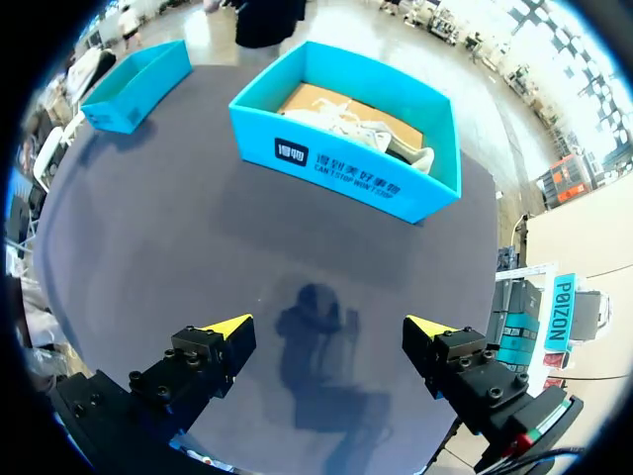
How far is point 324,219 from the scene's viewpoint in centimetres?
36.5

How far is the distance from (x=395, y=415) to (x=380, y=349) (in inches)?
6.74

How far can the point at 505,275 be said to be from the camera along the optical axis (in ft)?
3.25

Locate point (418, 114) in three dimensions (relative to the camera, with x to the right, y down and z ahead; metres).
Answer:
(0.222, -0.325, 0.418)

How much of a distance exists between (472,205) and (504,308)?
993mm

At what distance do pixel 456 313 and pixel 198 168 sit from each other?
62.3 cm

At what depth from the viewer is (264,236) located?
1.107 feet

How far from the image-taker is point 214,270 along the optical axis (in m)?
0.31

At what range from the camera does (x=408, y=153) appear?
1.105 feet

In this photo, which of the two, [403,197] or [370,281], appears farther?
[370,281]

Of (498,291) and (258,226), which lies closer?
(258,226)

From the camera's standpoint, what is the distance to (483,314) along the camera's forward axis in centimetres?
39.9

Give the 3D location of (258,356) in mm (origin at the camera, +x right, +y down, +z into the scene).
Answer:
(-118, 186, 292)

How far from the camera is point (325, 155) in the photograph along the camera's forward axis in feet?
0.94

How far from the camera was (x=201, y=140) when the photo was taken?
13.74 inches

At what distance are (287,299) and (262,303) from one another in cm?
4.1

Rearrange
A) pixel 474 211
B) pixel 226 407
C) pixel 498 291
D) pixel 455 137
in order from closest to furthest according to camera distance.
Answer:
pixel 226 407, pixel 455 137, pixel 474 211, pixel 498 291

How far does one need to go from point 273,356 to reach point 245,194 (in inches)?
11.19

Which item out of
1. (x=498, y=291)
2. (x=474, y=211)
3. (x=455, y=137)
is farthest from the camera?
(x=498, y=291)

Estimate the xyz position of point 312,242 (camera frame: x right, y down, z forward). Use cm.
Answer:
(-3.1, -0.1, 35.2)

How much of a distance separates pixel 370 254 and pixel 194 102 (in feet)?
1.91

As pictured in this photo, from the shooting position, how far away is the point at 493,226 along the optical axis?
0.47 meters

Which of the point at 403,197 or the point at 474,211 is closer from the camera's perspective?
the point at 403,197
